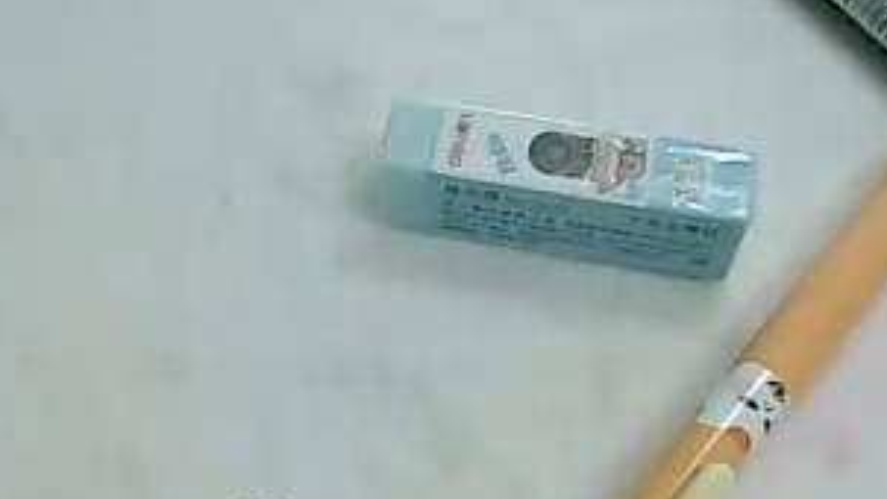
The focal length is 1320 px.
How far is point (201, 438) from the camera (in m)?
0.190
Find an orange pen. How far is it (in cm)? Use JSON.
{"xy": [726, 438], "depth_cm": 18.1}
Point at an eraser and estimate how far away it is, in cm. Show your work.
Location: (571, 186)
Edges: (379, 163), (750, 220)
Apparent size = √((750 - 379)² + (220 - 163)²) = 375 px
Real size ≈ 5.5 cm
Distance from the camera = focal length × real size / apparent size = 1320 × 5.5 / 375 = 19.4 cm
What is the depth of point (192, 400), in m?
0.193
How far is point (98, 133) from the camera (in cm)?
22.0
